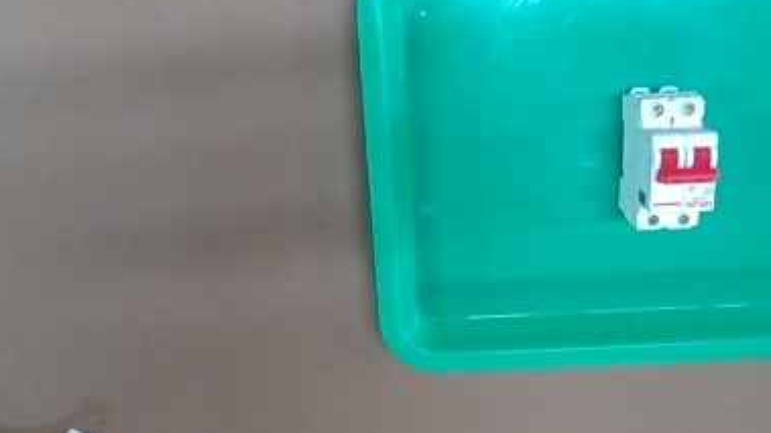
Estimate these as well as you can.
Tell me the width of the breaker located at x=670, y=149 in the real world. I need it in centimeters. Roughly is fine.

5 cm

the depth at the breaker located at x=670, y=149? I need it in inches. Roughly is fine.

17 in

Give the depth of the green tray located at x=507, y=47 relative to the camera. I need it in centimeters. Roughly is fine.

47 cm

